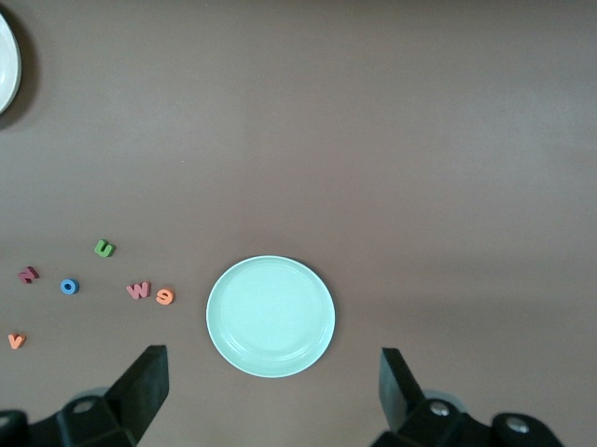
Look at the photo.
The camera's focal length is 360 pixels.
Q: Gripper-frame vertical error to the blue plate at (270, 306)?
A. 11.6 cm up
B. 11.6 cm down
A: B
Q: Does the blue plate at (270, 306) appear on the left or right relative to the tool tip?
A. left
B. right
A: A
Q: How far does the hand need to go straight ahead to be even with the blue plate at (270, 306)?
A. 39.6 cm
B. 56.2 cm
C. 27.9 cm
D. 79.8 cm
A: A
